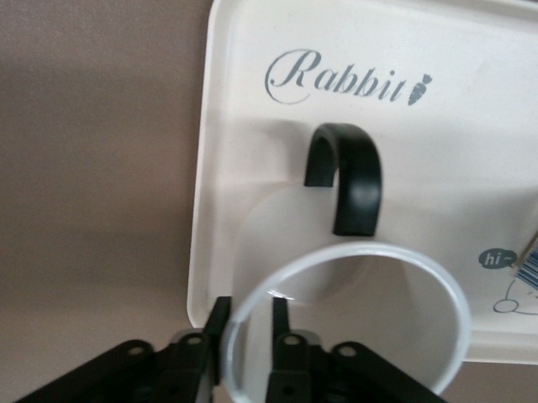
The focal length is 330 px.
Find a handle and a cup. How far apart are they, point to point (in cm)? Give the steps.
Handle: pixel (340, 146), depth ~ 12.1 cm
Cup: pixel (400, 306), depth ~ 16.7 cm
Gap across the image ~ 8.4 cm
Depth gap = 16.7 - 12.1 = 4.6 cm
Total distance = sqrt(gap across the image**2 + depth gap**2) = sqrt(8.4**2 + 4.6**2) = 9.6 cm
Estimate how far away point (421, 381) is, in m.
0.145
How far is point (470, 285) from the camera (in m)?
0.225
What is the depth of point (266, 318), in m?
0.172
